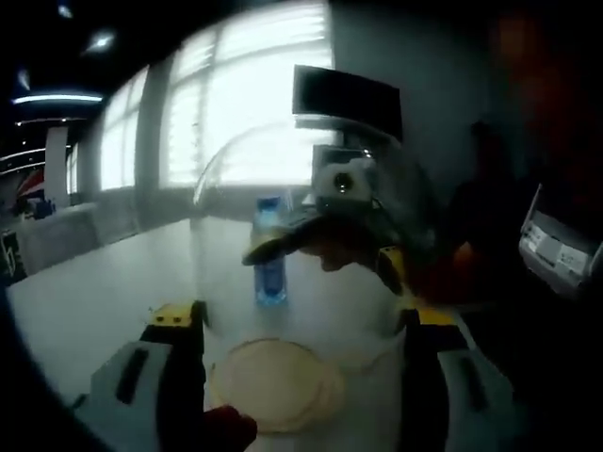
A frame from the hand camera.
1. Find a blue Mizone bottle. Give the pixel, then the depth in mm. If it isn't there, say "NOT_FOUND".
x=269, y=273, 358 mm
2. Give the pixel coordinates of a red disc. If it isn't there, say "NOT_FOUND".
NOT_FOUND
3. what is distance of the spot at x=185, y=176 to the camera
1595 mm
